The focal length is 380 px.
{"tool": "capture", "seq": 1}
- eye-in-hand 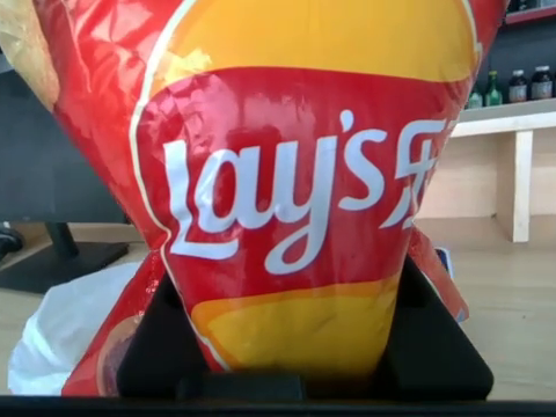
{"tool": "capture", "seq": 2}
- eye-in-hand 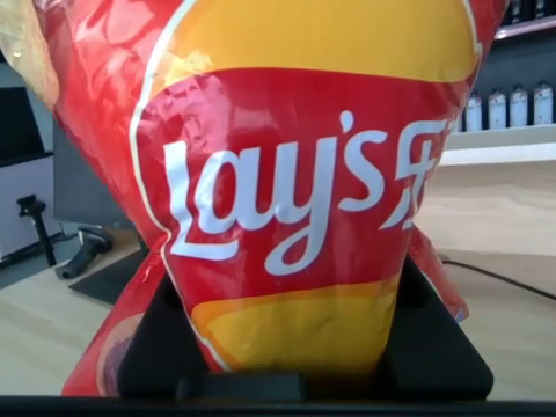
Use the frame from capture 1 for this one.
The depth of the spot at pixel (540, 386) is 0.289 m.
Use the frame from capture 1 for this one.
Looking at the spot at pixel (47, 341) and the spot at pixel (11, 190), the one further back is the spot at pixel (11, 190).
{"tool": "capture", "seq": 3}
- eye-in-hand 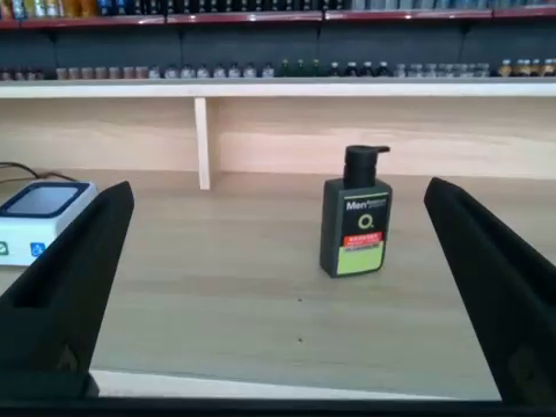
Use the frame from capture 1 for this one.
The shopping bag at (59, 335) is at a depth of 0.354 m.
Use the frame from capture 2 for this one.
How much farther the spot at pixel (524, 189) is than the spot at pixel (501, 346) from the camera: 0.115 m.
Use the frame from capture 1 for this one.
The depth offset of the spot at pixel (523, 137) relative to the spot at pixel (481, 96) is -1.189 m.
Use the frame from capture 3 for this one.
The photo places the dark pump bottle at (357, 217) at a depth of 0.363 m.
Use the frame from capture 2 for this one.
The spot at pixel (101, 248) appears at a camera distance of 0.759 m.
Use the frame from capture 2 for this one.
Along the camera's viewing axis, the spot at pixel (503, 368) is 0.330 m out.
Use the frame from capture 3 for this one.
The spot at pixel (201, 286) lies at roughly 0.350 m from the camera.
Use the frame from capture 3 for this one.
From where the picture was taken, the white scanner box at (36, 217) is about 0.377 m away.
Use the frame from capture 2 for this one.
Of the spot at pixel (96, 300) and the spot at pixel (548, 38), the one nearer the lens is the spot at pixel (96, 300).
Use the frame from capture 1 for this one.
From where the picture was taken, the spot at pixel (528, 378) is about 0.297 m away.
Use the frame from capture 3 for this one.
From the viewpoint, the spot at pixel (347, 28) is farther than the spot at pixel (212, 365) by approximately 1.639 m.
